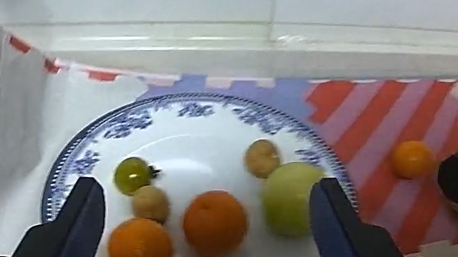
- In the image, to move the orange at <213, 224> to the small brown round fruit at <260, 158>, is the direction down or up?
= up
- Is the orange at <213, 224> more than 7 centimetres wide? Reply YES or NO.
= NO
